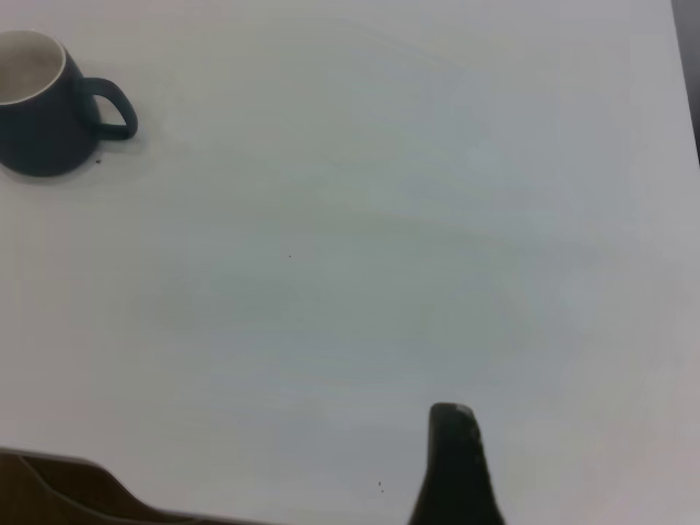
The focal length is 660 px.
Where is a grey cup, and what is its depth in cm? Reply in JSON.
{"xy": [43, 108], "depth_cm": 49.9}
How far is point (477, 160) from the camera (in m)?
0.582
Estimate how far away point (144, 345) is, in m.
0.492
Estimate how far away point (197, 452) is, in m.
0.455
